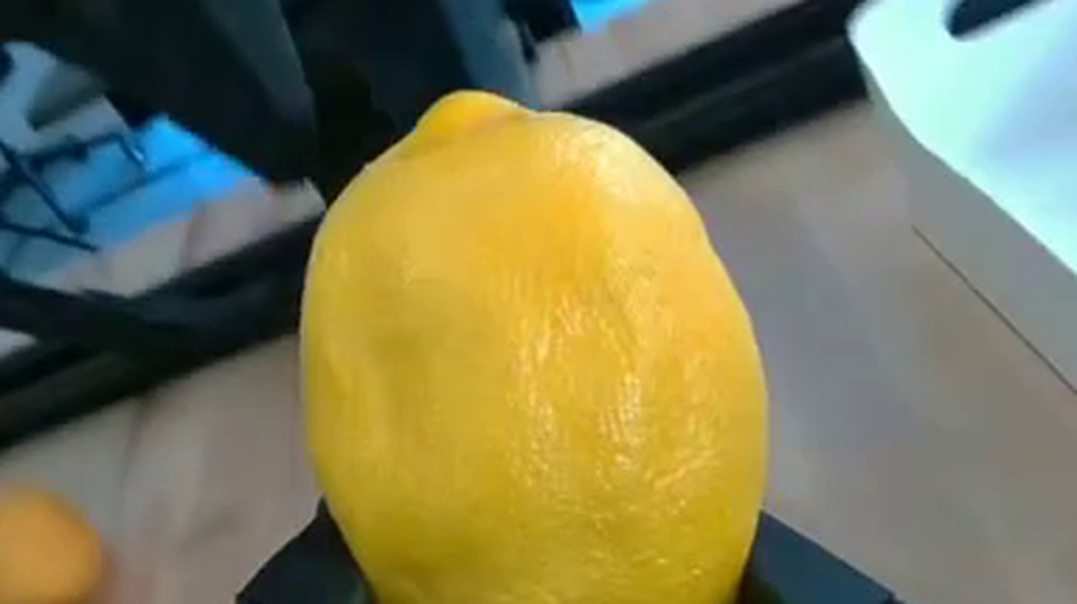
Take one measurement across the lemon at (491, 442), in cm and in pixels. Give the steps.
Physical size ≈ 4.2 cm
Edges: (307, 442), (763, 442)
Apparent size = 763 − 307 = 456 px
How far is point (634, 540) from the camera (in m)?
0.075
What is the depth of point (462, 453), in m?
0.076
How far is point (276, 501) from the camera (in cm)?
40.1
